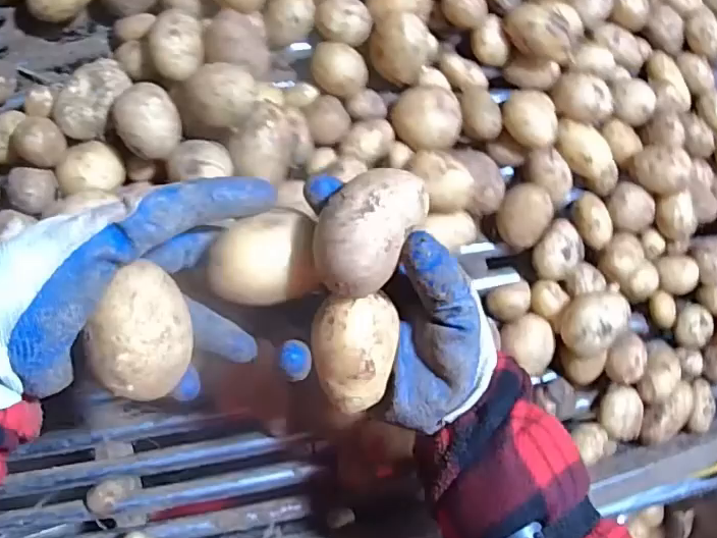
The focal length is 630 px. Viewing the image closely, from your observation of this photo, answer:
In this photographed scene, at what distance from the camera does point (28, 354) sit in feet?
0.784

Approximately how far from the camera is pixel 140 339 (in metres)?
0.257

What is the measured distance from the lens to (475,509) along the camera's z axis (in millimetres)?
328

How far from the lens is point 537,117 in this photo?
0.470 m

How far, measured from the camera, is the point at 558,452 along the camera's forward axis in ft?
1.099

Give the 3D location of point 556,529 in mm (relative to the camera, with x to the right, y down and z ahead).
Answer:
(117, 142, 321)

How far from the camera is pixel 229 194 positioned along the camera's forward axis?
0.999 feet

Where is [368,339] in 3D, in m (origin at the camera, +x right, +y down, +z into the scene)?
(0.005, 0.035, 0.312)

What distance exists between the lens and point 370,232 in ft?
0.924

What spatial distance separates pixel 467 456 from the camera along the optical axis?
0.336m

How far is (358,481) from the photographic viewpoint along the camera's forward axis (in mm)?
473

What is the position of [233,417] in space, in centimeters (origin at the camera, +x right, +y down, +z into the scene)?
(-9.3, 11.2, 45.5)
